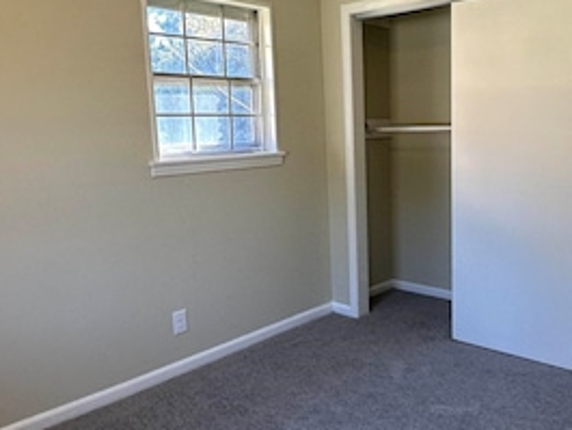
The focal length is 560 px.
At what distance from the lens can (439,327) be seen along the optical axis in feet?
12.0

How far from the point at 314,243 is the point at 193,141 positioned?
3.71 ft

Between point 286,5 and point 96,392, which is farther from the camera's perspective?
point 286,5

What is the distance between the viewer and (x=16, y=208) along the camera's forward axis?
263 centimetres

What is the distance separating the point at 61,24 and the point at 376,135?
2304 mm

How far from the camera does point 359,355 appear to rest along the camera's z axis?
10.9ft

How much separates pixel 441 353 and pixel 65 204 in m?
2.18

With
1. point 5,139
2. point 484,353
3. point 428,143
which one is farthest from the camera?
point 428,143

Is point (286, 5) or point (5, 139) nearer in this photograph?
point (5, 139)

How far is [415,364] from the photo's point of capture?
3.13 meters

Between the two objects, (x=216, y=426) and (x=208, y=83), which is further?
(x=208, y=83)

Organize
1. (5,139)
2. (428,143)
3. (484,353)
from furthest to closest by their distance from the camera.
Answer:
(428,143)
(484,353)
(5,139)

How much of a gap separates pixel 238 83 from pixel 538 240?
1989 millimetres

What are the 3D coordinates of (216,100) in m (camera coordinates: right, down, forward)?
(-0.37, -0.68, 3.37)

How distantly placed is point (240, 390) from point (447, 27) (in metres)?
2.88

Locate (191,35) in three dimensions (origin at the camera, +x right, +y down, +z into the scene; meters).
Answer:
(-0.50, -1.01, 3.21)

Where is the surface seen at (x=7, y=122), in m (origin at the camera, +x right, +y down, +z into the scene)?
(-1.15, -0.40, 2.57)

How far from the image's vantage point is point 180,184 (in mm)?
3166

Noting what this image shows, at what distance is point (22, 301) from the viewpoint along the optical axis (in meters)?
2.69

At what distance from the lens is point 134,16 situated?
2.90 meters

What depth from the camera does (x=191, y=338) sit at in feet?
10.8

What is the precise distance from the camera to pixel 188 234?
3230 millimetres

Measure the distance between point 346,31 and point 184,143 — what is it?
1308mm
